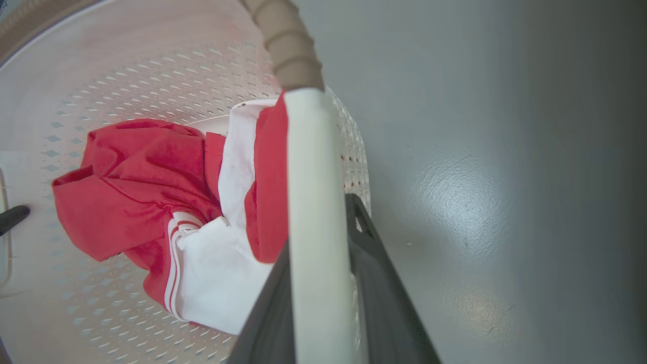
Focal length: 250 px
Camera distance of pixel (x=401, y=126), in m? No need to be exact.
0.22 metres
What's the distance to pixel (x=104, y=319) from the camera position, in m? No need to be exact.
0.20 metres
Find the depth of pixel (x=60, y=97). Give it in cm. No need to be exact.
18 centimetres
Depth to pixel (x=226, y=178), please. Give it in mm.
178 millimetres
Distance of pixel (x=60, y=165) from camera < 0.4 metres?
yes
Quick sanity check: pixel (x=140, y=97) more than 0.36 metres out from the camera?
no
